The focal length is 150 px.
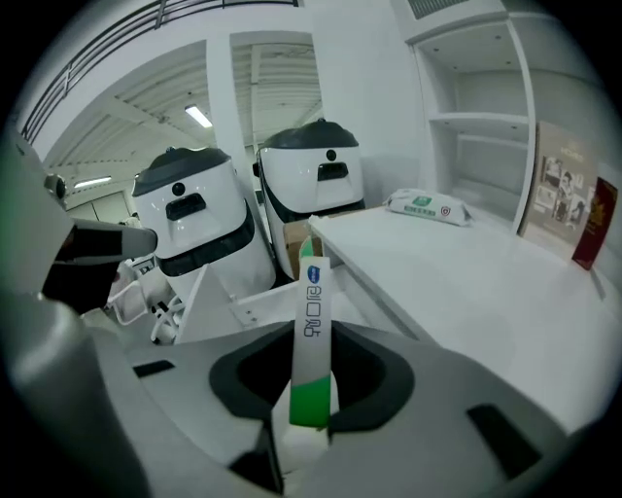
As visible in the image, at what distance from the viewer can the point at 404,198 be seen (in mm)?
294

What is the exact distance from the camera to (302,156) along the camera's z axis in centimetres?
59.7

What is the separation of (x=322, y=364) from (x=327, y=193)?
72.7cm

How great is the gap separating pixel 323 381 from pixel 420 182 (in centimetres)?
55.2

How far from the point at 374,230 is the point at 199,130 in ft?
17.080

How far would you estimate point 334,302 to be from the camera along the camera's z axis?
39.1 cm

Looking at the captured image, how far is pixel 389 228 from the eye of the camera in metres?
0.267

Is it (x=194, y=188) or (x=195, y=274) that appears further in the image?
(x=195, y=274)

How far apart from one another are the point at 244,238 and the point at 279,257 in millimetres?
357

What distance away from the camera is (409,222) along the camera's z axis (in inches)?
10.93

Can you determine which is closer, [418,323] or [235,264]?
[418,323]

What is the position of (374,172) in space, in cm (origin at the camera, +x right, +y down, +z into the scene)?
(41.4, -50.6, 88.4)

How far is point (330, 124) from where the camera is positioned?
58.8 cm

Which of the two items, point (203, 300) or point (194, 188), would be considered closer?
point (203, 300)

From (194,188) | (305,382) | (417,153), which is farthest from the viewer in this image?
(417,153)

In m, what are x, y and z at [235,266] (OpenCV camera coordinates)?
(-0.404, 0.095, 0.714)

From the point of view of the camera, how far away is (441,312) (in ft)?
0.349

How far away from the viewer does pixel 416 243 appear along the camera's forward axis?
0.685ft

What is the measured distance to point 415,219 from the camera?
0.286 meters

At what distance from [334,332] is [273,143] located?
0.790 metres

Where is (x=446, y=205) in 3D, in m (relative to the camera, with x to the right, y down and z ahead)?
(0.278, -0.088, 0.238)

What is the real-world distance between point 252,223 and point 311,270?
29.71 inches

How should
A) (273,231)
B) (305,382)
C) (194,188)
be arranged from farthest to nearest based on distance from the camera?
(273,231) > (194,188) > (305,382)
